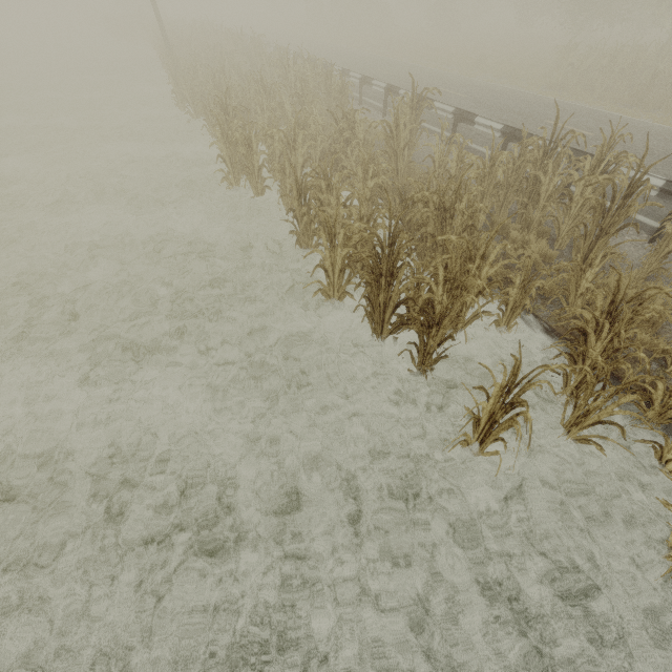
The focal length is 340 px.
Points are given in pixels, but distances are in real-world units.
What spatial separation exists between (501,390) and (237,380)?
11.3ft

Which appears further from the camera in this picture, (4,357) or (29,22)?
(29,22)

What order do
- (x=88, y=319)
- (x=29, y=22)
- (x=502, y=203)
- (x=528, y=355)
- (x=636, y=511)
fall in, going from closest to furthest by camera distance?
(x=636, y=511) < (x=528, y=355) < (x=88, y=319) < (x=502, y=203) < (x=29, y=22)

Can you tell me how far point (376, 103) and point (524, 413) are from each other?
14.8 metres

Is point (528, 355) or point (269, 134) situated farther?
point (269, 134)

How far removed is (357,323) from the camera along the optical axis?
564 cm

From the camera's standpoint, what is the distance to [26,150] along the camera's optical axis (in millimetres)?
11914

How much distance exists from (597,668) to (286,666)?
2589 mm

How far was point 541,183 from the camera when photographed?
20.3 ft

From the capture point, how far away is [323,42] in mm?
29328

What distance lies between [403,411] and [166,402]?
325 centimetres

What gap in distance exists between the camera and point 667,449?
3527mm

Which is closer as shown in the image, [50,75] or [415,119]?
[415,119]

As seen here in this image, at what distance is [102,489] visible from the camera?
3.86m

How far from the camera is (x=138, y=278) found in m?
6.63

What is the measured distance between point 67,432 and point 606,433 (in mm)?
6850

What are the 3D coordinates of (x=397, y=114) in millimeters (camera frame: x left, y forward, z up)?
(-1305, 7137, 4695)

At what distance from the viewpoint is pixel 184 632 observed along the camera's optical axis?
9.80ft

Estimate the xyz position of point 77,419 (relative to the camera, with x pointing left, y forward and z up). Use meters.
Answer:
(3.46, 4.49, -1.12)

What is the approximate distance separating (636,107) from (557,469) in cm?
1770

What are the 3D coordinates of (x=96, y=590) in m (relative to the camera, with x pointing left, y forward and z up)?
(2.29, 3.21, -2.43)

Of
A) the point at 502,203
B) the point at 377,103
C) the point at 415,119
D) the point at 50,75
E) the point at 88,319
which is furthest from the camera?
the point at 50,75

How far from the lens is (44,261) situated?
279 inches
